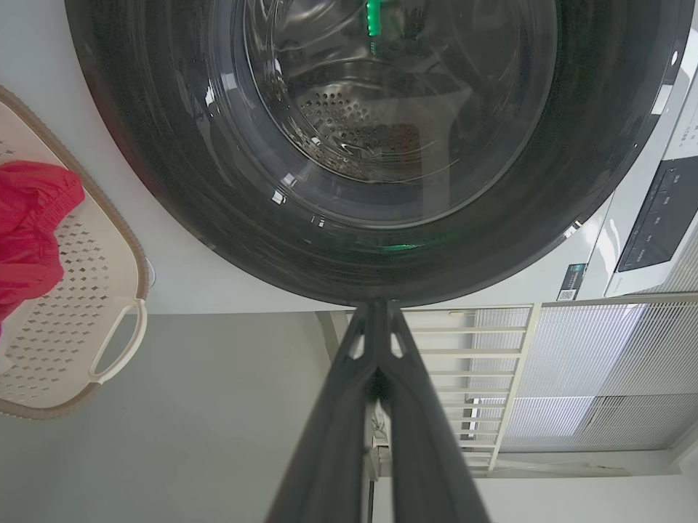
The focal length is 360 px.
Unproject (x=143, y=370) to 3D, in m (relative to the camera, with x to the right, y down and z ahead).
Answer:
(-0.390, 0.208, 0.686)

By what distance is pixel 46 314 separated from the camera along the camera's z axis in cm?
47.0

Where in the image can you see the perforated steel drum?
(347, 123)

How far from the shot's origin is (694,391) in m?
1.87

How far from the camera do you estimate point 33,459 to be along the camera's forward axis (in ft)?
1.55

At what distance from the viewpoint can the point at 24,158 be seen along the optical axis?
38.0 centimetres

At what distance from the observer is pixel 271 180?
1.351ft

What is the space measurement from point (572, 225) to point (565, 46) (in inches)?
6.44

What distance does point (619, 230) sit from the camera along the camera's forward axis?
35.4 cm

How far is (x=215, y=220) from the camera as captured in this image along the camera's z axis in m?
0.40

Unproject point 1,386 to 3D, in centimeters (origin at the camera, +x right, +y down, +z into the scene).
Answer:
(-37.7, 13.6, 38.7)

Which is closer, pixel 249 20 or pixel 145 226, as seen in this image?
pixel 249 20

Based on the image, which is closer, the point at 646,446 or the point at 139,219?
the point at 139,219

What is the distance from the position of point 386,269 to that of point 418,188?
10.3 centimetres

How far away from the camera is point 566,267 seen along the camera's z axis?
1.294ft

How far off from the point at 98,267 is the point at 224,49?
1.062 feet

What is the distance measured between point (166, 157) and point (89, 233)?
169 millimetres

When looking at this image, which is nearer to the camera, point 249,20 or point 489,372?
point 249,20
